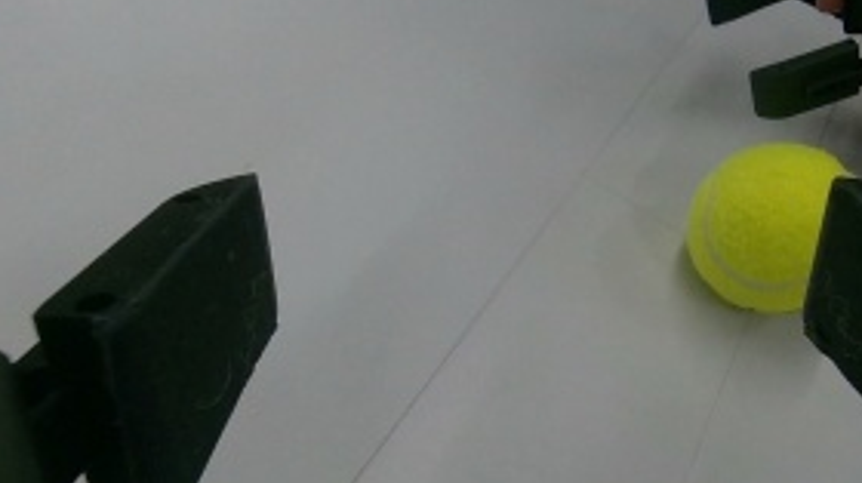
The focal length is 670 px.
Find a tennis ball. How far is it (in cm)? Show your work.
Location: (765, 195)
Edges: (732, 304), (783, 143)
Span in pixels = sqrt((783 - 732)^2 + (304 - 143)^2) = 169 px
Physical span: about 6.4 cm
Distance from the camera = focal length * physical span / span in pixels = 670 * 6.4 / 169 = 25.4 cm
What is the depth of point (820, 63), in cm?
26.2
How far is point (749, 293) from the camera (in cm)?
25.0
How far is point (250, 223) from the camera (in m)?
0.092
